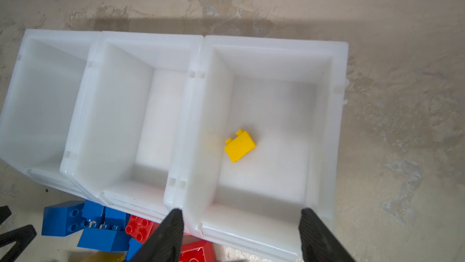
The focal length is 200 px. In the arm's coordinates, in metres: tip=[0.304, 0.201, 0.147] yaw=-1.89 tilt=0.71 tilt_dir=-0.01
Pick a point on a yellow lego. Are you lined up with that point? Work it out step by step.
Yellow lego: pixel (239, 146)
Spot straight below the gripper: (268, 183)
Offset right in the image ≈ -0.029 m
Offset up in the image ≈ 0.038 m
Image right, in the arm's axes = (cos(yaw), sin(yaw)) = (cos(-1.89), sin(-1.89)) = (-0.314, -0.949)
Image up, in the arm's axes = (-sin(yaw), cos(yaw)) = (0.949, -0.314)
Move = offset right × image right + offset up × image up = -0.029 × (-0.314, -0.949) + 0.038 × (0.949, -0.314) = (0.045, 0.016) m
Goal = tip + move = (0.304, 0.201) + (0.045, 0.016) = (0.349, 0.217) m
Distance to move = √(0.045² + 0.016²) = 0.048 m
Lined up (within 0.02 m)? 0.048 ≥ 0.02, so no
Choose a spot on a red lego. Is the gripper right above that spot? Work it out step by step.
Red lego: pixel (197, 259)
Spot straight below the gripper: (268, 183)
Offset right in the image ≈ -0.079 m
Offset up in the image ≈ -0.074 m
Image right, in the arm's axes = (cos(yaw), sin(yaw)) = (cos(-1.89), sin(-1.89)) = (-0.314, -0.949)
Image up, in the arm's axes = (-sin(yaw), cos(yaw)) = (0.949, -0.314)
Move = offset right × image right + offset up × image up = -0.079 × (-0.314, -0.949) + (-0.074) × (0.949, -0.314) = (-0.045, 0.098) m
Goal = tip + move = (0.304, 0.201) + (-0.045, 0.098) = (0.259, 0.299) m
Distance to move = √((-0.045)² + 0.098²) = 0.108 m
Lined up (within 0.02 m)? 0.108 ≥ 0.02, so no
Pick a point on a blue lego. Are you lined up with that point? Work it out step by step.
Blue lego: pixel (61, 215)
Spot straight below the gripper: (268, 183)
Offset right in the image ≈ -0.258 m
Offset up in the image ≈ -0.041 m
Image right, in the arm's axes = (cos(yaw), sin(yaw)) = (cos(-1.89), sin(-1.89)) = (-0.314, -0.949)
Image up, in the arm's axes = (-sin(yaw), cos(yaw)) = (0.949, -0.314)
Move = offset right × image right + offset up × image up = -0.258 × (-0.314, -0.949) + (-0.041) × (0.949, -0.314) = (0.042, 0.258) m
Goal = tip + move = (0.304, 0.201) + (0.042, 0.258) = (0.346, 0.459) m
Distance to move = √(0.042² + 0.258²) = 0.261 m
Lined up (within 0.02 m)? 0.261 ≥ 0.02, so no
